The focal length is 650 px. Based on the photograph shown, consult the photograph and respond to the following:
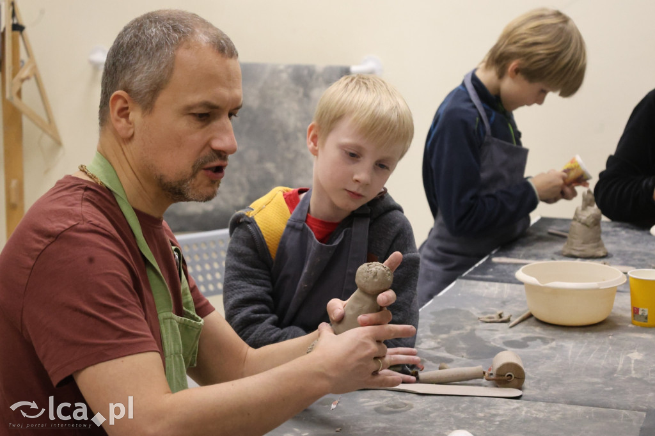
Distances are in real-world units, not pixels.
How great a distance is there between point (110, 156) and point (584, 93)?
2.95 metres

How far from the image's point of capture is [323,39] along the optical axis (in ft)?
12.0

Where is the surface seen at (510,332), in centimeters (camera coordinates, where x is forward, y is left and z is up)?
(174, -49, -31)

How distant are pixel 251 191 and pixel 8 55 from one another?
1340 mm

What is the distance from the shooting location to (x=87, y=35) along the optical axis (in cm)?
364

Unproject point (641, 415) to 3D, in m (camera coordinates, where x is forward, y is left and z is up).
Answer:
(1.23, -0.59, -0.37)

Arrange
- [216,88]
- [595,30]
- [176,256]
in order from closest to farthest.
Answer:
[216,88], [176,256], [595,30]

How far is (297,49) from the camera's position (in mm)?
3652

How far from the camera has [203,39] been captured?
3.65ft

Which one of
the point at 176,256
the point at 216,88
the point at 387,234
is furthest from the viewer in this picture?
the point at 387,234

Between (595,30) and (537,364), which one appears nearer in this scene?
(537,364)

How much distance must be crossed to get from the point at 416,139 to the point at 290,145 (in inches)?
29.7

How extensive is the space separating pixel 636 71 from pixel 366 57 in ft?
4.63

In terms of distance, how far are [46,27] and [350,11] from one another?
1.69 meters

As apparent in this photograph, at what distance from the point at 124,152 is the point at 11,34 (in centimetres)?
247

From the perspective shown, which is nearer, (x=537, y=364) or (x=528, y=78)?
(x=537, y=364)

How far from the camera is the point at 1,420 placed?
1.07m

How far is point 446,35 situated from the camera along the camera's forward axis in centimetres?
358

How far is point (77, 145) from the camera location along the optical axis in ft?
12.3

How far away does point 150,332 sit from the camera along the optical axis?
1.04 meters

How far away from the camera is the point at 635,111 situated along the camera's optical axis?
9.00ft

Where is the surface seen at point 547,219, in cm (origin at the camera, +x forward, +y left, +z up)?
(309, -104, -1)
